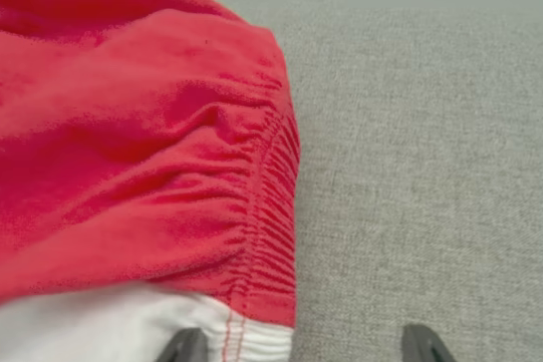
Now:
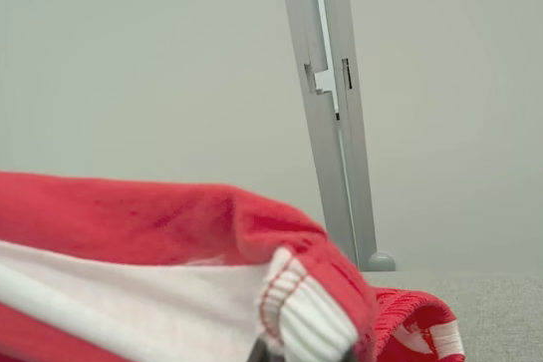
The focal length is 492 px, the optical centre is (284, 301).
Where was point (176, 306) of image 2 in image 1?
moved
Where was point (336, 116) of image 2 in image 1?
out of view
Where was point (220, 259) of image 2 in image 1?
moved
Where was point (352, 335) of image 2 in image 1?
moved
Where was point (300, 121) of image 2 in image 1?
out of view
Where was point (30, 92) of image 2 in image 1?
out of view
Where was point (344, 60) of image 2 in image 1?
out of view
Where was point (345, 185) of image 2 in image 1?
out of view
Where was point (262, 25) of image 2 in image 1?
out of view
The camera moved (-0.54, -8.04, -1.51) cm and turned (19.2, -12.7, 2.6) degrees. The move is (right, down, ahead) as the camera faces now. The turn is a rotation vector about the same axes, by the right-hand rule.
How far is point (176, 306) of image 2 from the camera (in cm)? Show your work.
Same point in image 1: it moved, so can't triangulate
Estimated depth ≈ 11.3 cm
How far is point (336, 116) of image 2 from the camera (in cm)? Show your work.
Same point in image 1: out of view, so can't triangulate
Estimated depth ≈ 63.6 cm
